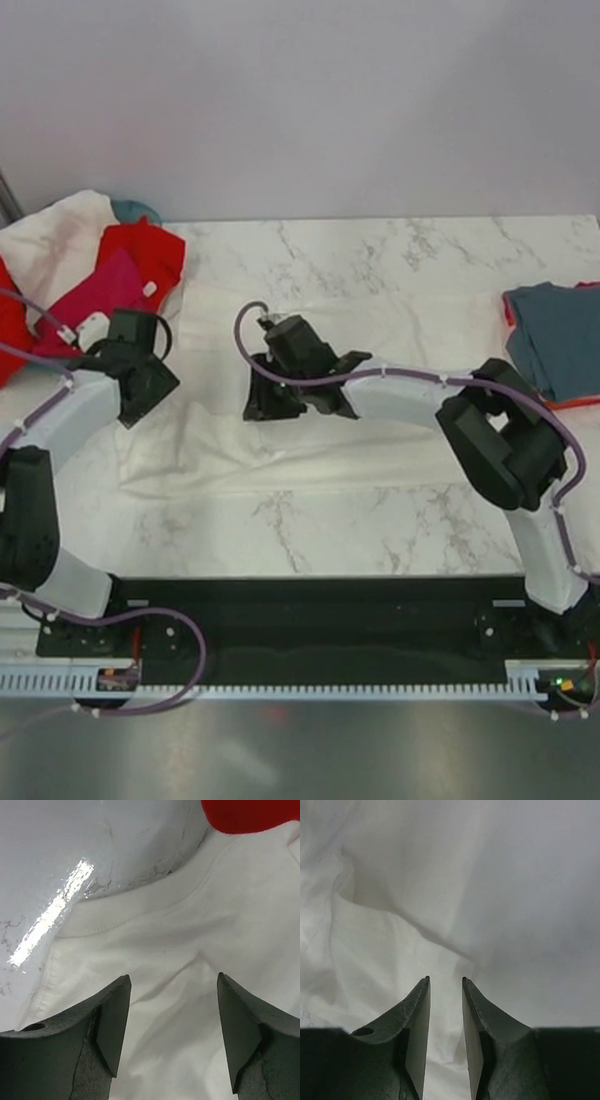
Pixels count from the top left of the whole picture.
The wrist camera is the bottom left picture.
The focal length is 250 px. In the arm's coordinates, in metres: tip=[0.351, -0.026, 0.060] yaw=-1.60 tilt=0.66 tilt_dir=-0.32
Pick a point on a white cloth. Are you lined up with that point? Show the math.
White cloth: pixel (253, 925)
Where the gripper would land if lowered straight down: (160, 959)
Offset right in the picture ~ 0.078 m
Offset up in the picture ~ 0.025 m
Picture right, in the arm's axes = (cos(yaw), sin(yaw)) = (cos(-1.60), sin(-1.60)) = (-0.029, -1.000)
Picture up, in the arm's axes = (-sin(yaw), cos(yaw)) = (1.000, -0.029)
Move = offset right * picture right + offset up * picture up = 0.078 * (-0.029, -1.000) + 0.025 * (1.000, -0.029) = (0.023, -0.079) m
Target = tip + move = (0.351, -0.026) + (0.023, -0.079) = (0.374, -0.105) m
Length of the move = sqrt(0.023**2 + (-0.079)**2) = 0.082 m
Lined up (within 0.02 m)? 0.082 >= 0.02, so no
